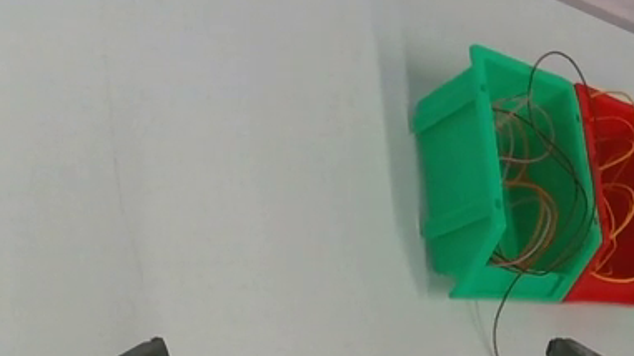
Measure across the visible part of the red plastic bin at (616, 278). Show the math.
Actual span ≈ 18.3 cm
Edges: (621, 303), (632, 105)
Apparent span = √((632 − 621)² + (303 − 105)²) = 198 px
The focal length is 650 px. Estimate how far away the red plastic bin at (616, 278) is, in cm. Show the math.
Distance = focal length × actual span / apparent span = 650 × 18.3 / 198 = 60.1 cm
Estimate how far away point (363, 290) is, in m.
0.467
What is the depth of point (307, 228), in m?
0.451
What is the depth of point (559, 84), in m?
0.534
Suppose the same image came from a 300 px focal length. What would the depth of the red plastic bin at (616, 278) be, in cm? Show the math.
Distance = focal length × actual span / apparent span = 300 × 18.3 / 198 = 27.7 cm
